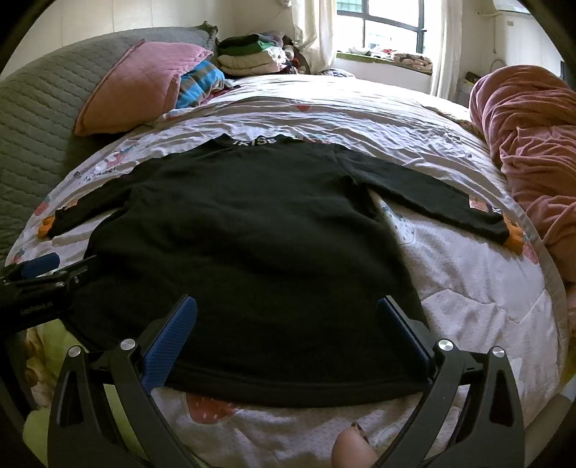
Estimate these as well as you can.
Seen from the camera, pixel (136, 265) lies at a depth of 216 millimetres.
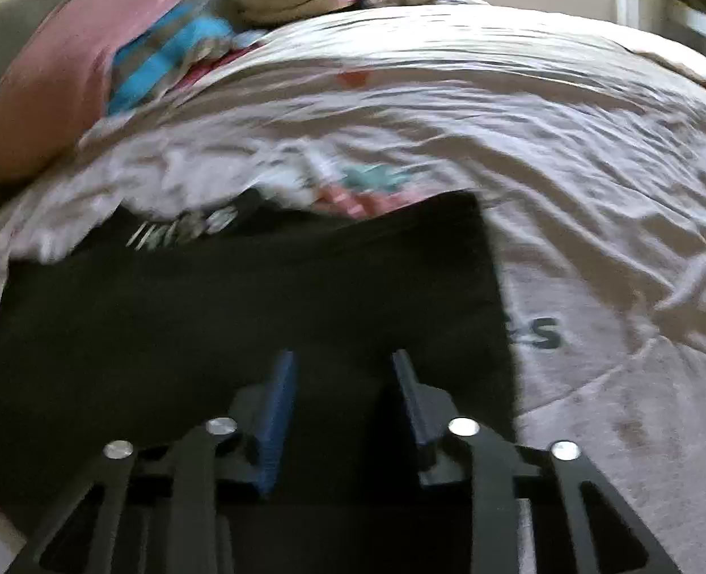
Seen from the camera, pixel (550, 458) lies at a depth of 65 millimetres.
